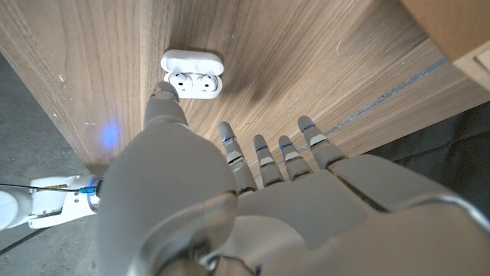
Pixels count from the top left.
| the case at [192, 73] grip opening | 5cm |
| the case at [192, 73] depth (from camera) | 18cm |
